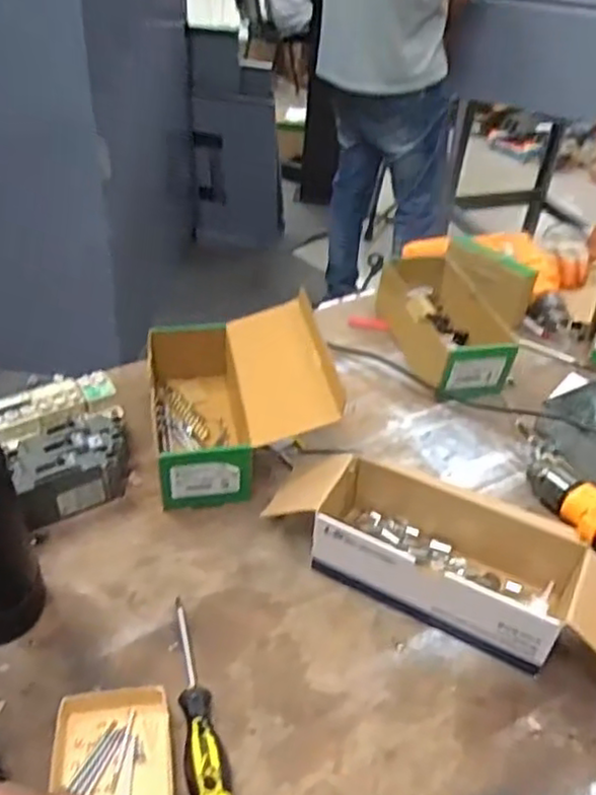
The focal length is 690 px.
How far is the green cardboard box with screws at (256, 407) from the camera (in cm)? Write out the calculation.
Opposite edges: (155, 439), (345, 393)
Actual size: about 23.1 cm
Apparent size = sqrt((345 - 155)^2 + (439 - 393)^2) = 195 px
Depth = focal length * actual size / apparent size = 690 * 23.1 / 195 = 81.7 cm
